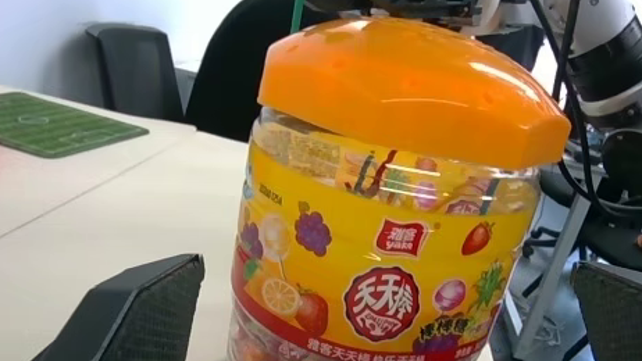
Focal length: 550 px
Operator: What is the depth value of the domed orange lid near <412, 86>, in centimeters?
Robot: 18.4 centimeters
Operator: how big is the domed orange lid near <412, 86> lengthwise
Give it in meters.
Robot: 0.113 meters
